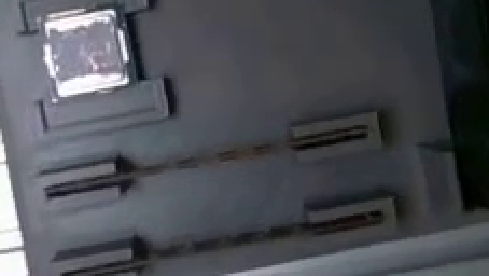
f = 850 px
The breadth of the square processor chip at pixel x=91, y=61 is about 3.5 centimetres.
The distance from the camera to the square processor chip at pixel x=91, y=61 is 35.9 centimetres.
